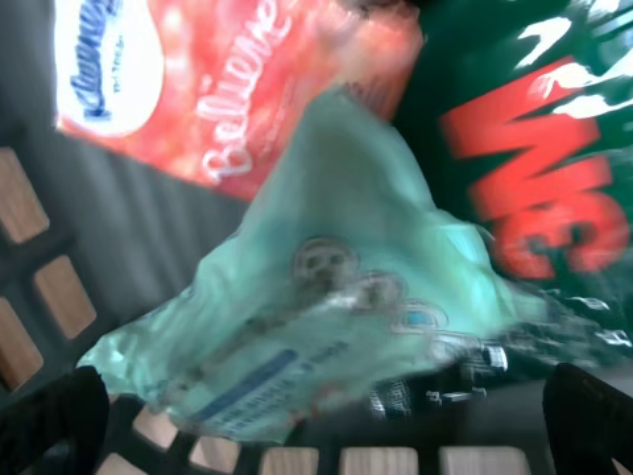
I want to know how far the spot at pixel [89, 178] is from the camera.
14.0 centimeters
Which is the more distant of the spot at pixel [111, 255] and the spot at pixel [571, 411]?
The spot at pixel [111, 255]
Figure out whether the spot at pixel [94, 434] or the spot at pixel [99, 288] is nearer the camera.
The spot at pixel [94, 434]
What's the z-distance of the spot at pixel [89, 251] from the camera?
14.7 centimeters
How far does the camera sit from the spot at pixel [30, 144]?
13.4 centimeters
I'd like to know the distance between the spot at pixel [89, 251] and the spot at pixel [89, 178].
2.5 centimeters
